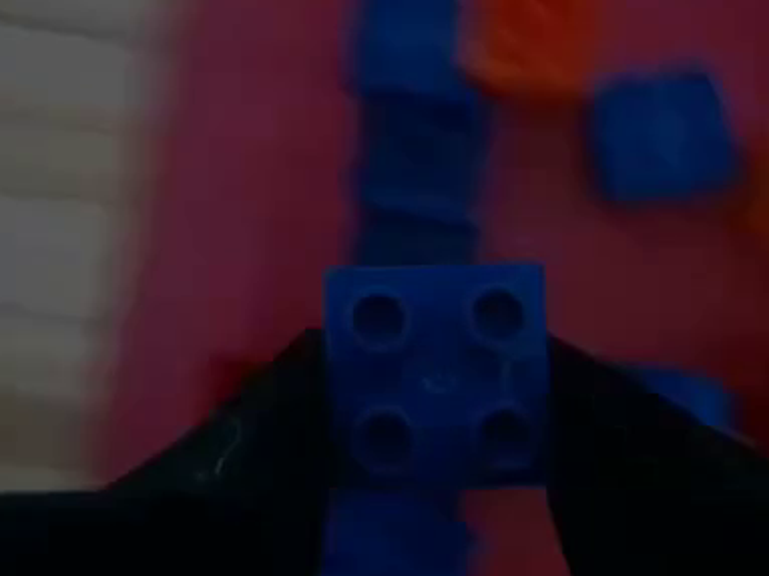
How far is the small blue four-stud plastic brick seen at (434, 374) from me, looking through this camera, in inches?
3.4 in
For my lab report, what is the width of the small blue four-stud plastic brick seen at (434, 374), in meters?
0.029 m
